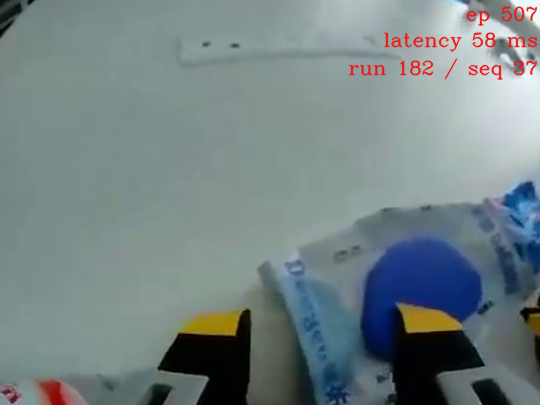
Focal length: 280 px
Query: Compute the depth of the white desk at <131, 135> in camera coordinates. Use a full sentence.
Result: The estimated depth of the white desk at <131, 135> from the camera is 8.0 in.
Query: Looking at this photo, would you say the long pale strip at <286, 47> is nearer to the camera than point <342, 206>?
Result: nope
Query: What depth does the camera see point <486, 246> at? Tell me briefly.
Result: Point <486, 246> appears at a camera distance of 6.9 in.
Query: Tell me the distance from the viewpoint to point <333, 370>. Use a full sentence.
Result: In this image, the depth of point <333, 370> is roughly 5.1 in.
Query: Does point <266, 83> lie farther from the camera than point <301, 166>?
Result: yep
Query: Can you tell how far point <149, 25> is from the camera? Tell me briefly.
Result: The distance between the lens and point <149, 25> is 11.4 in.
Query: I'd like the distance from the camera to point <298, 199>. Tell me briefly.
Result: The photo places point <298, 199> at a depth of 7.7 in.
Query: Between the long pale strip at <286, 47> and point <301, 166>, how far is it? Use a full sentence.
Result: The distance separating point <301, 166> and the long pale strip at <286, 47> is roughly 6.8 in.
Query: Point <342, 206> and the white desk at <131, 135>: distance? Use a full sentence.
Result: As the crow flies, point <342, 206> to the white desk at <131, 135> is 7.1 in.
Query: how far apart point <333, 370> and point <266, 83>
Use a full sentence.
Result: A string stretched from point <333, 370> to point <266, 83> would measure 9.6 in.
